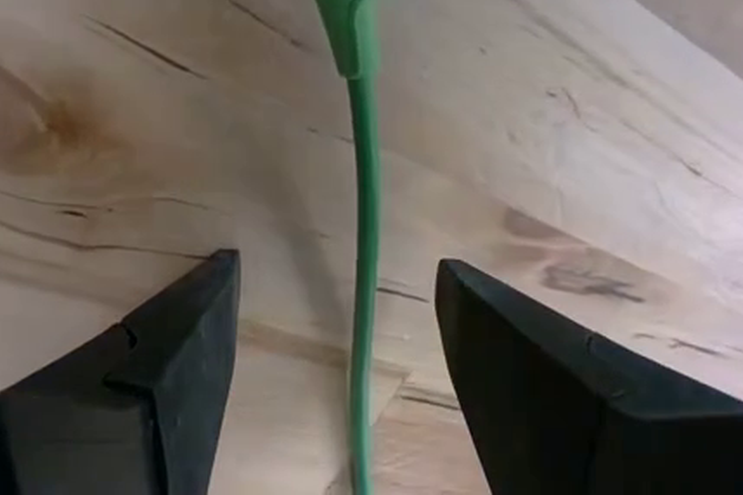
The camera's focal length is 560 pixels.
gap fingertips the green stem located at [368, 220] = 1.8 cm.
